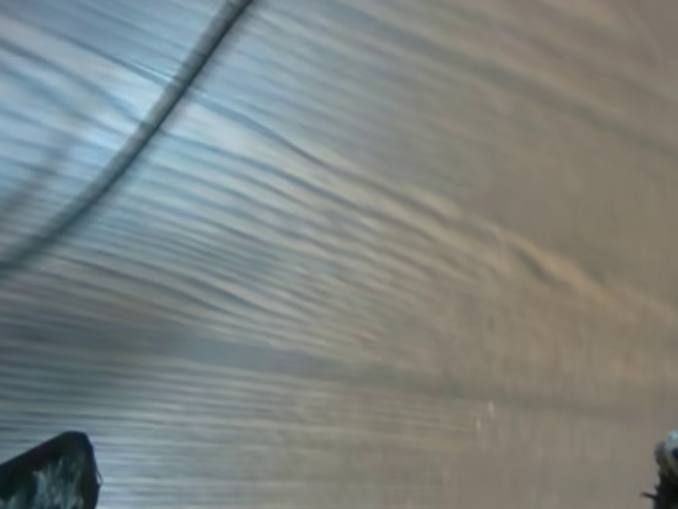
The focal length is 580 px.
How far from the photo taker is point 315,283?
8.35 inches

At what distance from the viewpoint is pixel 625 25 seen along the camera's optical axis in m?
0.281

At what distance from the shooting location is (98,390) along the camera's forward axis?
178mm

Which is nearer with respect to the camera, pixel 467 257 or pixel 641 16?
pixel 467 257

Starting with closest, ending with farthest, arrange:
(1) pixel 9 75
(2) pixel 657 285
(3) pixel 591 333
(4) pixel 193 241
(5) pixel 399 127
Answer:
(1) pixel 9 75
(4) pixel 193 241
(5) pixel 399 127
(3) pixel 591 333
(2) pixel 657 285

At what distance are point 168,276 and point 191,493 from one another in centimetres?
7.8

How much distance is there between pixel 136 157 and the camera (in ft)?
0.563

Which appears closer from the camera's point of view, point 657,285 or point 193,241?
point 193,241

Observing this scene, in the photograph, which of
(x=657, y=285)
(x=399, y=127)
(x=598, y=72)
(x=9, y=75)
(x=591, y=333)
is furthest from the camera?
(x=657, y=285)

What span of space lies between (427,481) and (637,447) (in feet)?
0.646

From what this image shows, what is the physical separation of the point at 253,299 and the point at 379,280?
53 mm

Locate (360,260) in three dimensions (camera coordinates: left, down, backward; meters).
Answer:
(-0.009, 0.002, -0.221)

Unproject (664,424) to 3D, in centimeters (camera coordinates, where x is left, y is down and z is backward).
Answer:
(-23.2, 12.1, -39.0)

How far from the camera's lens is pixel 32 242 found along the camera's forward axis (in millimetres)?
162

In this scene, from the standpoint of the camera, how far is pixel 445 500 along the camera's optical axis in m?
0.276

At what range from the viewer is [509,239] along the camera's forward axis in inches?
10.40

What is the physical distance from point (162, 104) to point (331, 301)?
3.54 inches

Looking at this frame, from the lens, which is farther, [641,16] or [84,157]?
[641,16]

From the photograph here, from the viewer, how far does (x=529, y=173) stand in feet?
0.863

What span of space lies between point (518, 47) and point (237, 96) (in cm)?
13.1

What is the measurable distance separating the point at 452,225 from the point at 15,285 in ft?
0.523

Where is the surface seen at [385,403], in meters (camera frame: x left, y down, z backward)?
(-0.020, 0.063, -0.242)

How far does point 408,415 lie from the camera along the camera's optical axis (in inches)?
9.86
